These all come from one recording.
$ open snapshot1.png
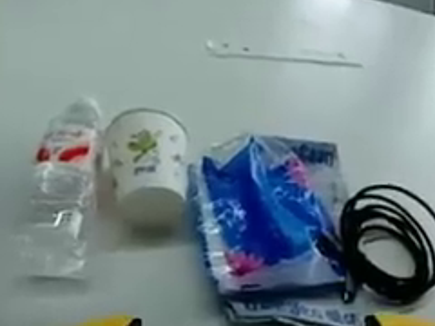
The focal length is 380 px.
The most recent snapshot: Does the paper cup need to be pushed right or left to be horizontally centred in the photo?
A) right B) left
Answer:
A
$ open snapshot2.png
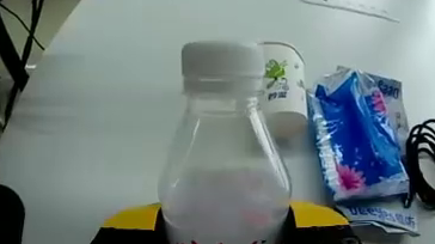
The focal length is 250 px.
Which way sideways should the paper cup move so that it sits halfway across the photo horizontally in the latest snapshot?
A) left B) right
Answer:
A
